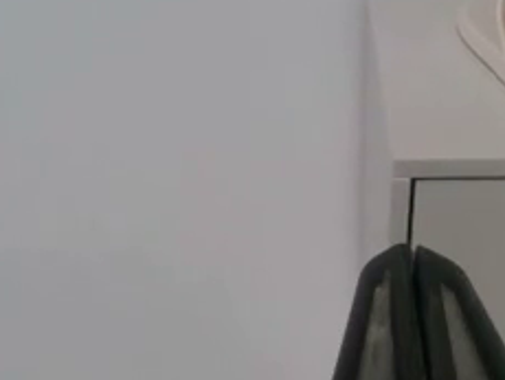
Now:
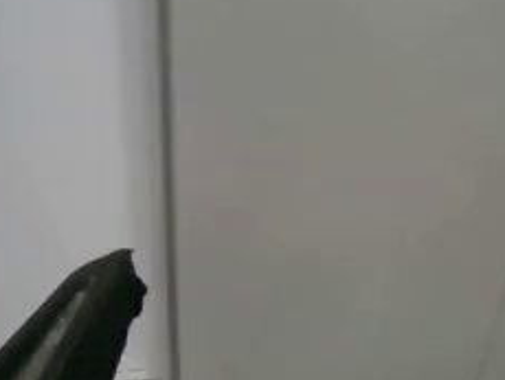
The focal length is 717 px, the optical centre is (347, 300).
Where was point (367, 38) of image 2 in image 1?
out of view
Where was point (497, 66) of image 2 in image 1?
out of view
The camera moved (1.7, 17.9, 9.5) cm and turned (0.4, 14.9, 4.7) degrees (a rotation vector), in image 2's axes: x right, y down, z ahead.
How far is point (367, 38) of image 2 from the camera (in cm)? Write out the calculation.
Match in image 1: out of view, so can't triangulate
Estimated depth ≈ 33.0 cm
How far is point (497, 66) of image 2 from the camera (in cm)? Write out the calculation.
Match in image 1: out of view, so can't triangulate
Estimated depth ≈ 36.3 cm
